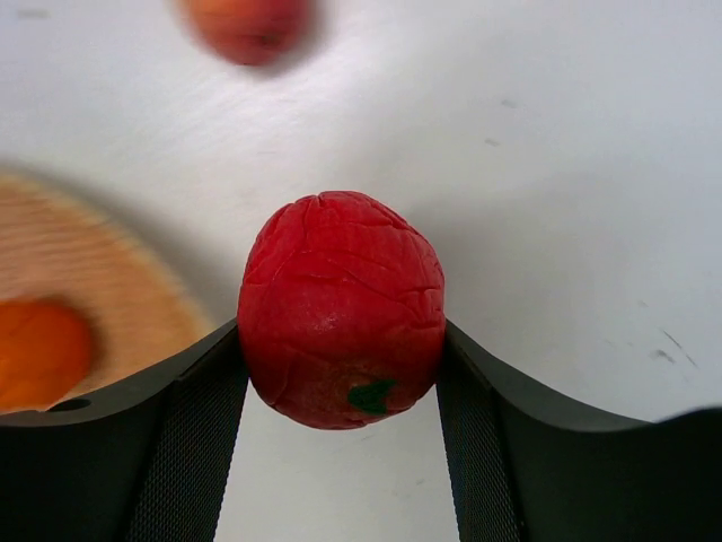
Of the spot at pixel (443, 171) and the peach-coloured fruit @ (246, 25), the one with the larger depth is the spot at pixel (443, 171).
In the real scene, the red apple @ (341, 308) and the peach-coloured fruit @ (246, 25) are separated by 175 mm, point to point.
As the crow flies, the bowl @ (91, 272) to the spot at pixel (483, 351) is 263 mm.
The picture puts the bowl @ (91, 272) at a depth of 279 mm.
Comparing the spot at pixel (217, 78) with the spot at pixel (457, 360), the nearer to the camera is the spot at pixel (457, 360).
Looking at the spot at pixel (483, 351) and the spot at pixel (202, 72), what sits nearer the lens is the spot at pixel (483, 351).
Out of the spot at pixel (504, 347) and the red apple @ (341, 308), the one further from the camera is the spot at pixel (504, 347).
